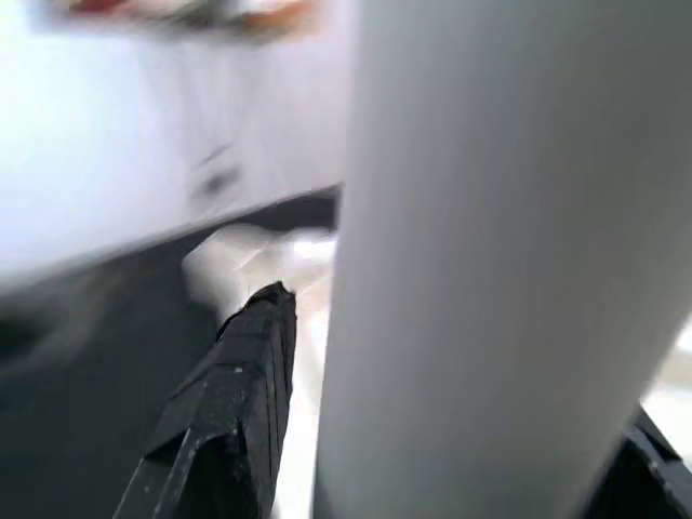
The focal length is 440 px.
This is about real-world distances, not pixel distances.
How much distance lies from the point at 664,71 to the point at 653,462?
50mm

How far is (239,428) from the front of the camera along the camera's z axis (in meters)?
0.06

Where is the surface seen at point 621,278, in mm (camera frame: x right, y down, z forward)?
(29, 3, 45)

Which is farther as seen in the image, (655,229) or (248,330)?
(248,330)

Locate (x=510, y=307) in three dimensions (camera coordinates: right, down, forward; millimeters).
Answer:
(18, 6, 47)

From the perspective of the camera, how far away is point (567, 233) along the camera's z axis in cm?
4.3

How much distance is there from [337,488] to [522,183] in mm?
52

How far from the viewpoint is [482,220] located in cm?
4.6

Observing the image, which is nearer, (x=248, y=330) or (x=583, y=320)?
(x=583, y=320)

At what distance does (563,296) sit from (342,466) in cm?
4.0

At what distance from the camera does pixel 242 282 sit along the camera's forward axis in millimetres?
317

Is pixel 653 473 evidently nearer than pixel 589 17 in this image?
No

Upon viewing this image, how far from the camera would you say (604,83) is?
3.9 centimetres

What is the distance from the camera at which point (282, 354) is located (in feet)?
0.28

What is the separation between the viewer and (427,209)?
0.159ft

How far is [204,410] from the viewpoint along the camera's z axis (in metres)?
0.06

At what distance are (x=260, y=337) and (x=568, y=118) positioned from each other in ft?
0.19

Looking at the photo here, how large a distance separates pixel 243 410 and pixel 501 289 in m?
0.04

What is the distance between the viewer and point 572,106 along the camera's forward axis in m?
0.04

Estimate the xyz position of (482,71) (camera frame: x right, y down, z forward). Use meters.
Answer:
(0.013, -0.017, 0.040)
